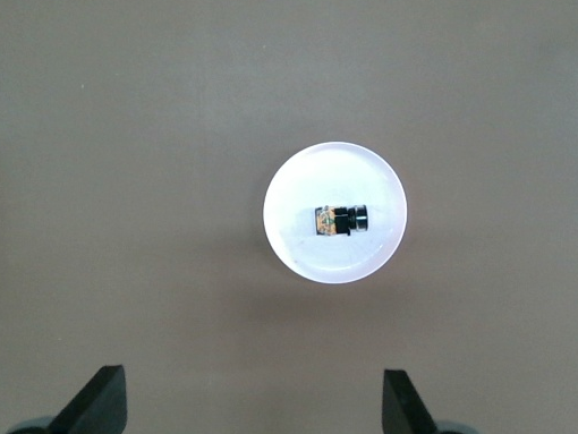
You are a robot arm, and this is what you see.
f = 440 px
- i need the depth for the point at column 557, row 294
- It's about 59.0cm away.
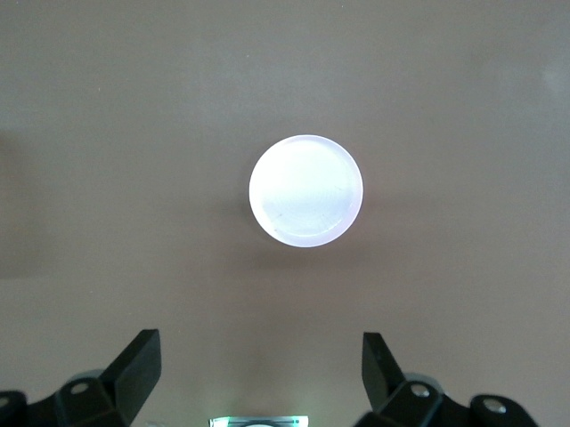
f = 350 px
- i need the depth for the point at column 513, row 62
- It's about 53.2cm away.
